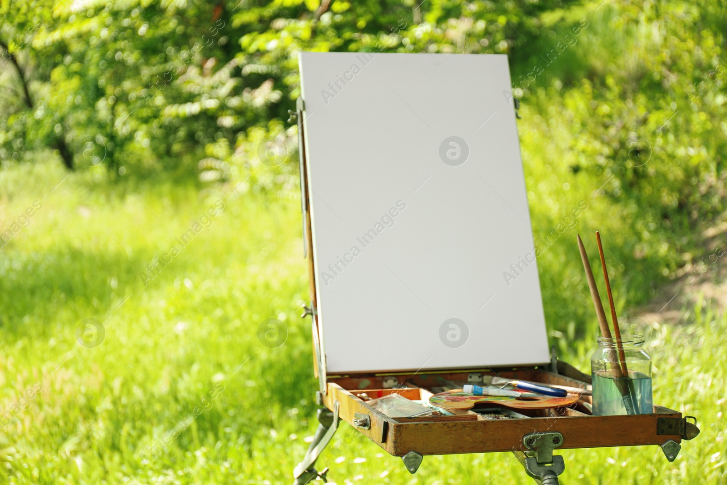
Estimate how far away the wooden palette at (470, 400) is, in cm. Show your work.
Edges: (428, 399), (580, 396)
Actual span parallel to the image plane ≈ 24.6 cm
Span in pixels = √((580 - 428)² + (399 - 396)²) = 152 px
Focal length ≈ 2200 px
Distance = focal length × actual span / span in pixels = 2200 × 24.6 / 152 = 356.1 cm
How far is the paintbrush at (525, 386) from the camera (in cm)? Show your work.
Edges: (483, 378), (567, 394)
Actual span parallel to the image plane ≈ 14.2 cm
Span in pixels = √((567 - 483)² + (394 - 378)²) = 86 px
Distance = focal length × actual span / span in pixels = 2200 × 14.2 / 86 = 363.3 cm
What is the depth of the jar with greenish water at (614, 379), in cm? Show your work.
Edges: (623, 335), (623, 414)
Actual span parallel to the image plane ≈ 12.8 cm
Span in pixels = 414 - 335 = 79 px
Distance = focal length × actual span / span in pixels = 2200 × 12.8 / 79 = 356.5 cm
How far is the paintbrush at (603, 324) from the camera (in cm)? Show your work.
Edges: (577, 237), (635, 414)
Actual span parallel to the image plane ≈ 30.0 cm
Span in pixels = √((635 - 577)² + (414 - 237)²) = 186 px
Distance = focal length × actual span / span in pixels = 2200 × 30.0 / 186 = 354.8 cm
